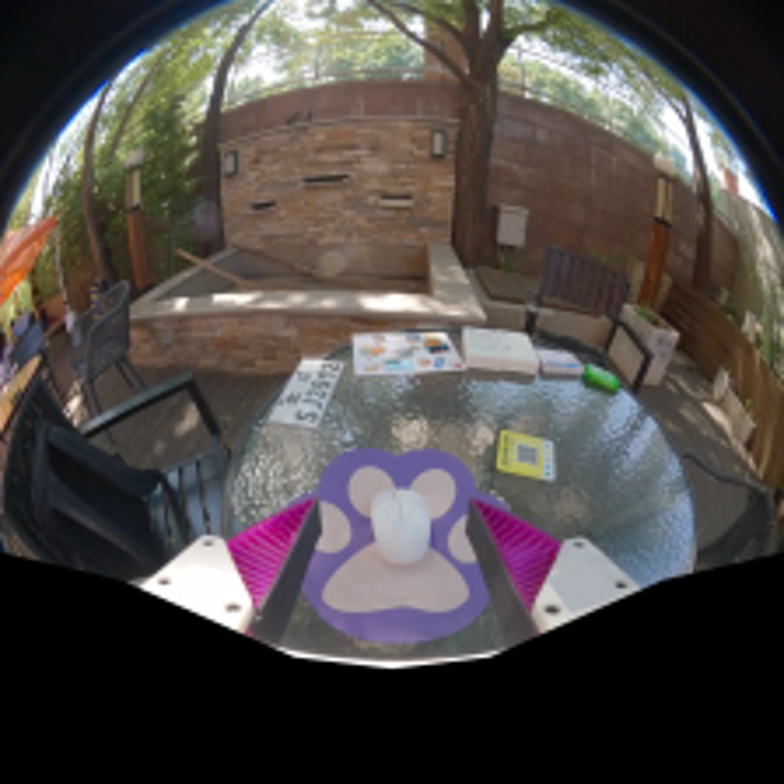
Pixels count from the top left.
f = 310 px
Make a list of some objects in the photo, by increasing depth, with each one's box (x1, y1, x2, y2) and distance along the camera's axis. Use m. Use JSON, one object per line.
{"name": "purple paw mouse pad", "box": [301, 448, 504, 644], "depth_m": 0.267}
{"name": "yellow QR code card", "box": [497, 430, 556, 483], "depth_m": 0.415}
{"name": "sticker sheet", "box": [270, 360, 343, 427], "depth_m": 0.480}
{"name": "green object", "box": [584, 364, 620, 392], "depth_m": 0.554}
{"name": "white book", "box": [539, 350, 584, 374], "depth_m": 0.583}
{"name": "white book", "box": [462, 329, 539, 374], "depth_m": 0.592}
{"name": "sticker sheet", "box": [354, 332, 466, 374], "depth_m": 0.615}
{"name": "black patio chair", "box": [525, 248, 654, 392], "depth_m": 1.261}
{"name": "white box", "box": [497, 206, 528, 248], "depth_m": 2.663}

